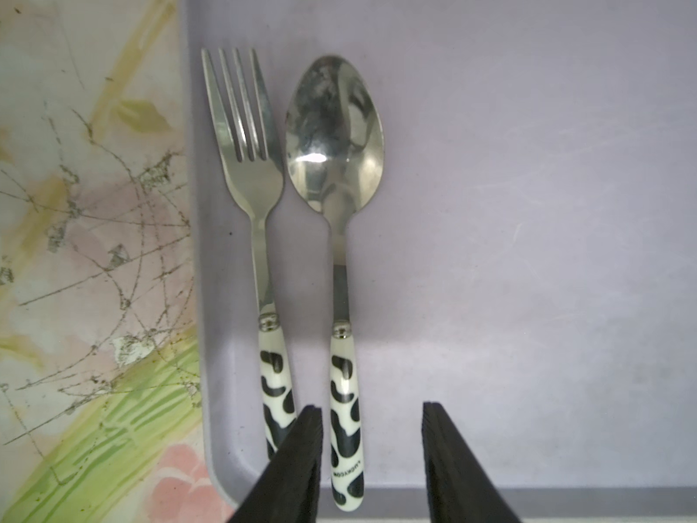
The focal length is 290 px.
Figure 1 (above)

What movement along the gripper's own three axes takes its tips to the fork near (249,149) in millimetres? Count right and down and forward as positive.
(-50, -70, 61)
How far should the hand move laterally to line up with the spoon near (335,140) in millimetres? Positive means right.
-15
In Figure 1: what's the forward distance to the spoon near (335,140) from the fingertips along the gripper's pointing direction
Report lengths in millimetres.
58
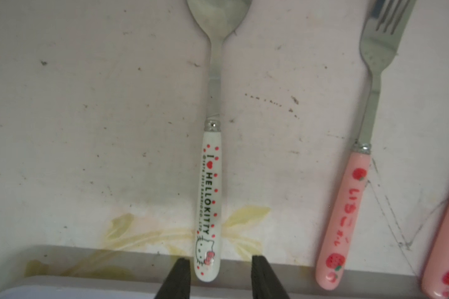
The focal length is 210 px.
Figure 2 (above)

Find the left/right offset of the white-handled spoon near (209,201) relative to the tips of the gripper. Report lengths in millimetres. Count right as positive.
-7
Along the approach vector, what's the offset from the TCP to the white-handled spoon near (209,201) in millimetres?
28
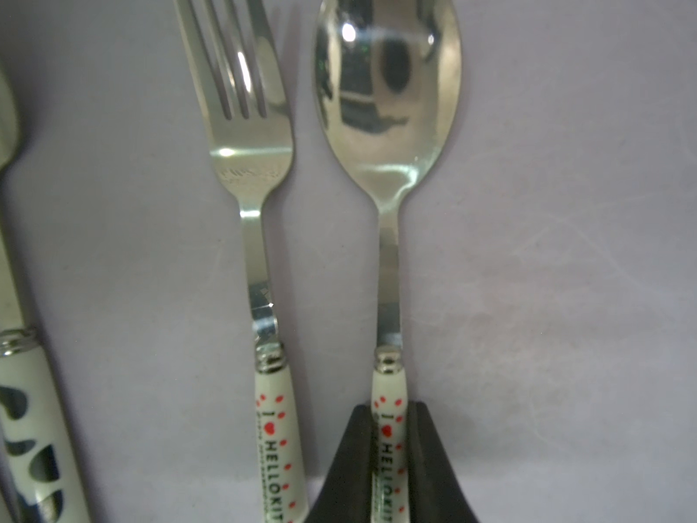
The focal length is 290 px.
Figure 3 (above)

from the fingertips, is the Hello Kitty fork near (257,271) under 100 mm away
yes
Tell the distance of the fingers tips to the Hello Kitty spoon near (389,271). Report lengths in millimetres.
47
